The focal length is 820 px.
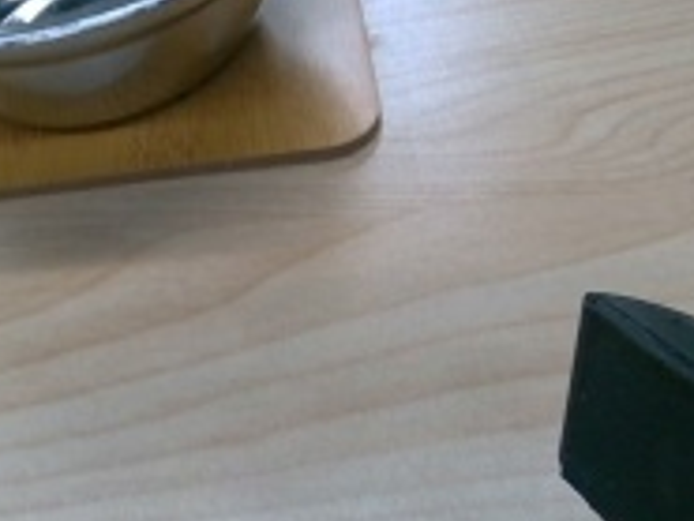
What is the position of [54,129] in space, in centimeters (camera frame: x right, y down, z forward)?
(-7.5, -3.4, 20.1)

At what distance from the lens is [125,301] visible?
169 millimetres

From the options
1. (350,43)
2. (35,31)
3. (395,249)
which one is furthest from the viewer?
(350,43)

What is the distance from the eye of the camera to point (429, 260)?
0.565 feet

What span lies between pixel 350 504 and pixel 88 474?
4.8 centimetres

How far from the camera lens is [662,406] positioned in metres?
0.086

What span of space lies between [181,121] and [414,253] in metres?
0.069

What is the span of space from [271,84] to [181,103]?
0.076 ft

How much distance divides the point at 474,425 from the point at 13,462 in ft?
0.279

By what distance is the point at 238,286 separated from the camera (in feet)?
0.557

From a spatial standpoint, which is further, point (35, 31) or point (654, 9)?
point (654, 9)

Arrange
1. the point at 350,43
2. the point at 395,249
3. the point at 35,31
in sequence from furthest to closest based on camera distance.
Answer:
1. the point at 350,43
2. the point at 395,249
3. the point at 35,31

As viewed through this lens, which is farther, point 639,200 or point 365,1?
point 365,1

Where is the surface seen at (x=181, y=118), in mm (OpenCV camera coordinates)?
(-41, -36, 201)

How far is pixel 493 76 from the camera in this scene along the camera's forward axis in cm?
20.9

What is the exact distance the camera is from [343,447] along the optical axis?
0.146m

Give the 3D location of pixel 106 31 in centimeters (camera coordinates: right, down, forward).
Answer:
(-4.6, -4.4, 15.3)

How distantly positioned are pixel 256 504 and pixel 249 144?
0.088 m

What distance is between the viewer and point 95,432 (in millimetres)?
149

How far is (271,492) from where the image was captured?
0.141 m

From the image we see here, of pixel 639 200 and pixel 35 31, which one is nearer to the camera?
pixel 35 31

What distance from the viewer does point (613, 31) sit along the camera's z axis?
21.7cm

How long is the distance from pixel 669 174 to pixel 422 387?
0.074 meters
